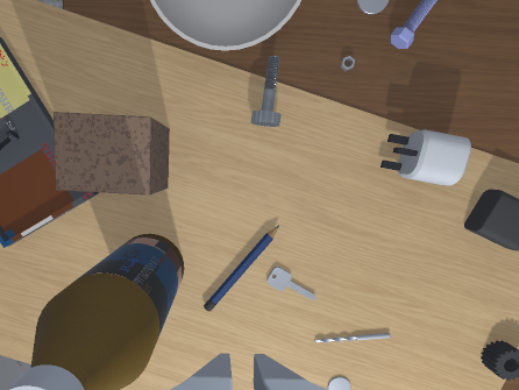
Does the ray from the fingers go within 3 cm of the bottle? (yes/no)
no

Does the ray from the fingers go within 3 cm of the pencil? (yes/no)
yes

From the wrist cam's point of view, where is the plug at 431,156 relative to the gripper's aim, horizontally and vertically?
right: 15.6 cm; up: 9.1 cm

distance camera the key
~30.8 cm

